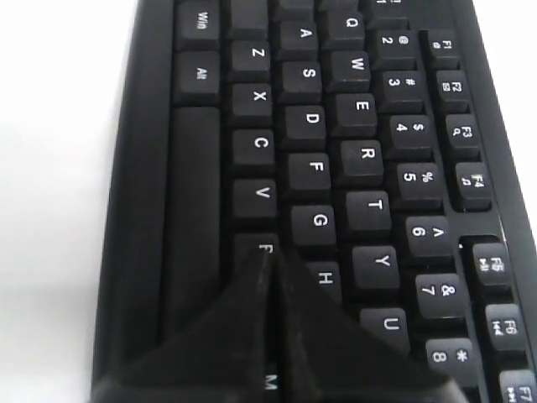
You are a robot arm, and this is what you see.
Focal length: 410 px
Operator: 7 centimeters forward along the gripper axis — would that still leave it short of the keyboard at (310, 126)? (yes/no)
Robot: No
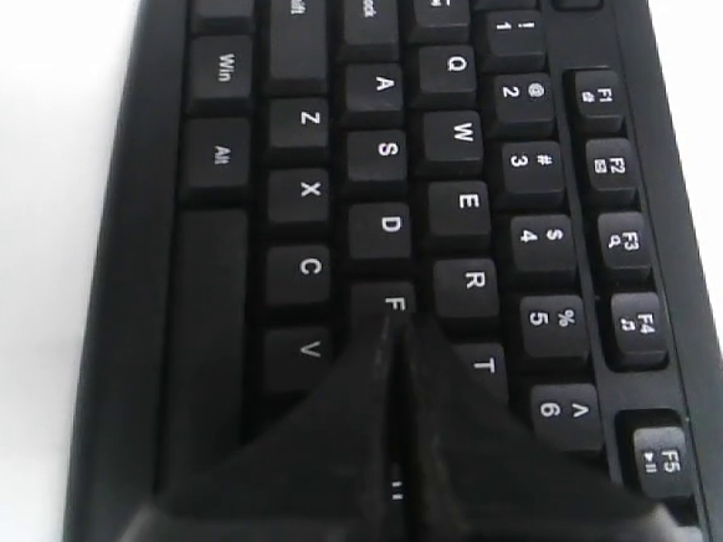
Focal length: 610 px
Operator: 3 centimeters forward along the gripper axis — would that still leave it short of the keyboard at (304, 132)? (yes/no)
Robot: Yes
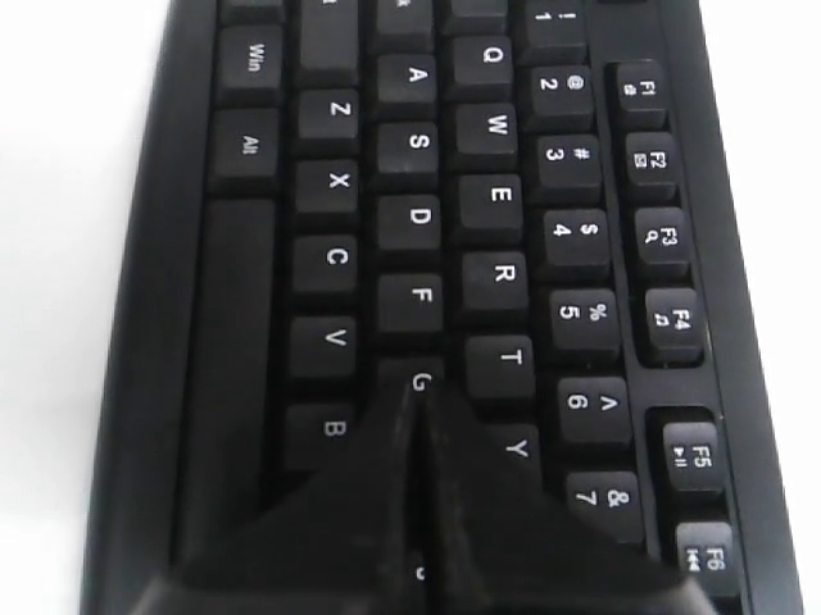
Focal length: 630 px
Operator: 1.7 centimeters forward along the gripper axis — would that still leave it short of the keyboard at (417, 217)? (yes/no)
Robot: Yes
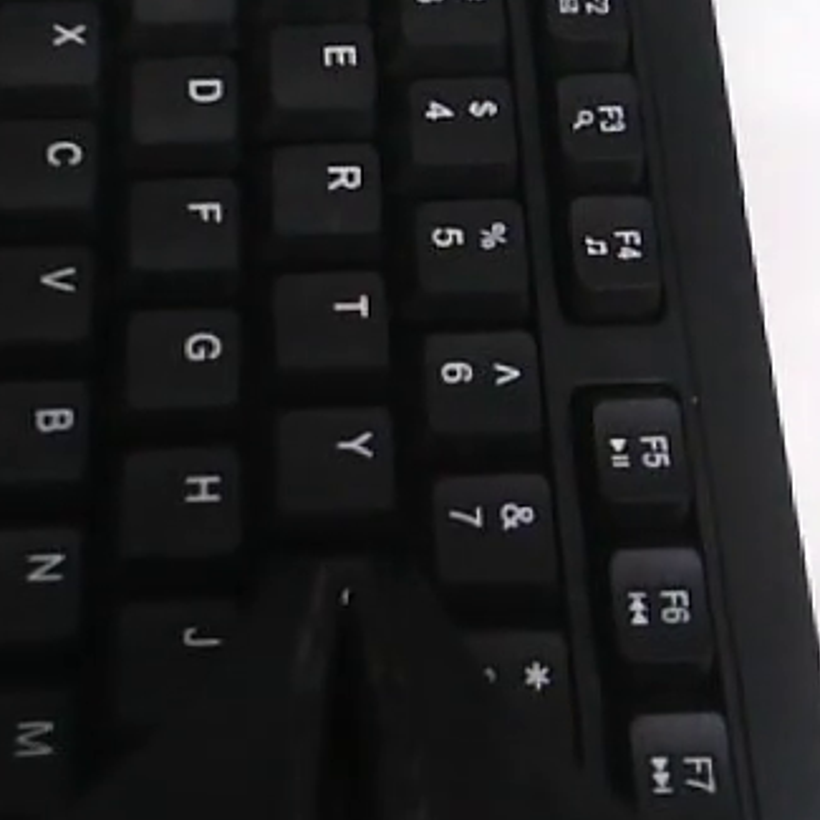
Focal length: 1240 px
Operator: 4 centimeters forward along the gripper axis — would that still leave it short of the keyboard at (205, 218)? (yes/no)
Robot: Yes
